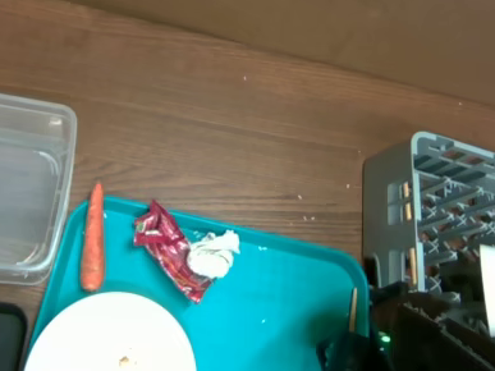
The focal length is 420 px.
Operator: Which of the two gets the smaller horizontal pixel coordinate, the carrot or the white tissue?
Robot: the carrot
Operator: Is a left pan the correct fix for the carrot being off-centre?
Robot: yes
